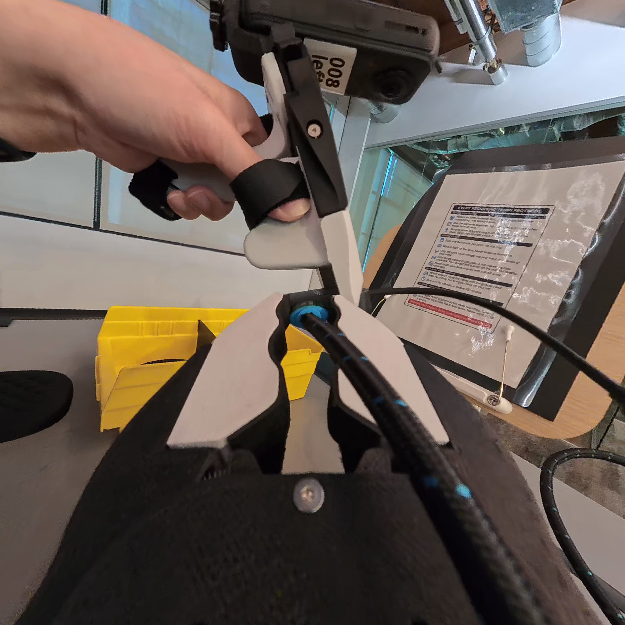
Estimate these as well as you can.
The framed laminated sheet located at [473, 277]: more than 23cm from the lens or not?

Yes

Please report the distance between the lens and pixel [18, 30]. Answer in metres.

0.097m

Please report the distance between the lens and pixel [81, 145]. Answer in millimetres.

135mm

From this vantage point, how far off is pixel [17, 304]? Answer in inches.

80.2in

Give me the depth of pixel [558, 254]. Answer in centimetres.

30.9cm

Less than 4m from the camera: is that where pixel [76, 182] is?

Yes

